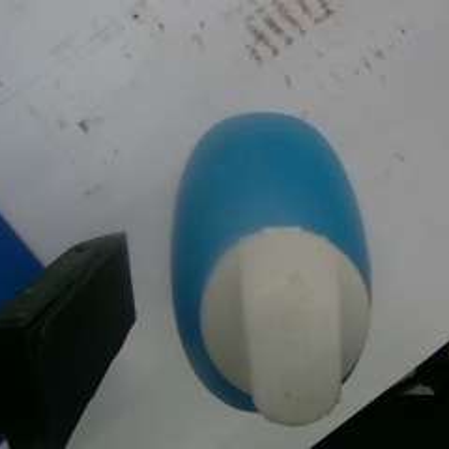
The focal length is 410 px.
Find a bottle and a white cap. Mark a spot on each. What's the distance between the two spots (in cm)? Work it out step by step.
Bottle: at (272, 259), depth ≈ 7.6 cm
White cap: at (285, 302), depth ≈ 7.1 cm
Gap across the image ≈ 0.7 cm
Depth gap = 7.6 − 7.1 = 0.5 cm
Distance = √(gap across the image² + depth gap²) = √(0.7² + 0.5²) = 0.9 cm
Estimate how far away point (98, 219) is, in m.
0.257
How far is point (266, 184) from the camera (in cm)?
9.6
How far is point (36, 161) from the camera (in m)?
0.253
